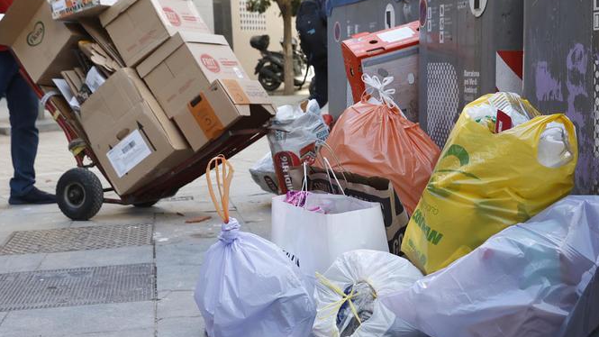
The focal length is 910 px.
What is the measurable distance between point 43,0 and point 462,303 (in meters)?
3.61

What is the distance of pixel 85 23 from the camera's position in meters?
5.13

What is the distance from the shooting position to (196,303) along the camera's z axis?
3.10m

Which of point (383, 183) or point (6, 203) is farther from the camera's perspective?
point (6, 203)

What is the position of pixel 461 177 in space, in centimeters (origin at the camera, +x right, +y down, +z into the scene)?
(48, 3, 266)

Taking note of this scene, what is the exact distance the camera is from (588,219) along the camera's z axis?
2212 mm

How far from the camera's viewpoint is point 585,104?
2.69m

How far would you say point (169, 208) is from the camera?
18.9 ft

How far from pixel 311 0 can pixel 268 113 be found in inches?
166

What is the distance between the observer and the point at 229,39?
24311mm

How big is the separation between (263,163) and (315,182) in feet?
6.42

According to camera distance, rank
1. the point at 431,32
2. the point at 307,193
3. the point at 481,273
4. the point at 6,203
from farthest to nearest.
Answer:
1. the point at 6,203
2. the point at 431,32
3. the point at 307,193
4. the point at 481,273

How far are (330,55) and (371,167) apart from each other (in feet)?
10.9

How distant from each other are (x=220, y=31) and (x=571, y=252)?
22.8 m

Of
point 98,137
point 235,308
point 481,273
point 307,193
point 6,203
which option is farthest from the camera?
point 6,203

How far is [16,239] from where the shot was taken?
496 centimetres

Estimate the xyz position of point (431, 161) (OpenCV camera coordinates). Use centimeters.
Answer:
(54, -3, 368)

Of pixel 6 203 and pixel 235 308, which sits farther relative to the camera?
pixel 6 203

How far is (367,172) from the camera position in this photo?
3.61 metres

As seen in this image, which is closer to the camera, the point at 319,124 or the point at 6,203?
the point at 319,124

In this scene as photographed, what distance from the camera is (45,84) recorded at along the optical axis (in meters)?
5.25

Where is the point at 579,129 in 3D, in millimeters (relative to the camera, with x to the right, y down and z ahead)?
(865, -121, 2742)

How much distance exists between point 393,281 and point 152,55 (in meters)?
2.63
